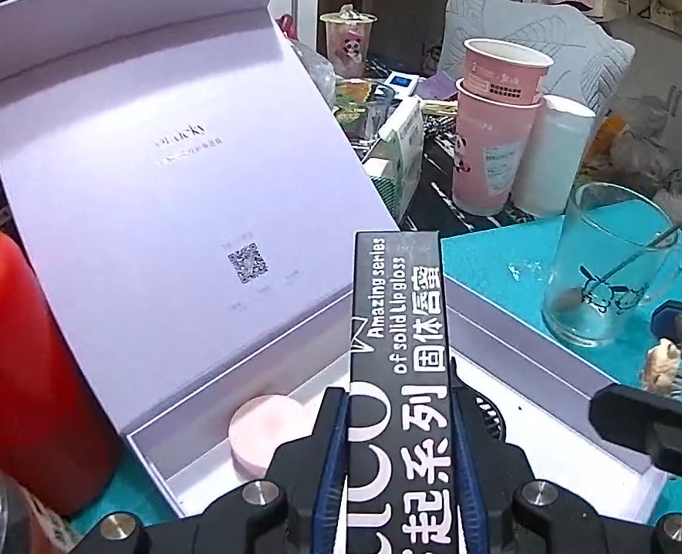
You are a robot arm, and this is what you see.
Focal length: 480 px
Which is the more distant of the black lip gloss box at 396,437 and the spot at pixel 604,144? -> That would be the spot at pixel 604,144.
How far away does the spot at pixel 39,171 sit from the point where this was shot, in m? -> Around 0.221 meters.
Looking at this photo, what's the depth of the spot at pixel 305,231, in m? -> Looks like 0.291 meters.
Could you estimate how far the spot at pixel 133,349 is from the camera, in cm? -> The spot at pixel 133,349 sits about 22.7 centimeters away.
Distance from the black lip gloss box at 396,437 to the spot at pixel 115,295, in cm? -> About 18.4 centimeters, straight-line.
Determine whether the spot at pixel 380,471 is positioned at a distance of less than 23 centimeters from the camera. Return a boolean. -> True
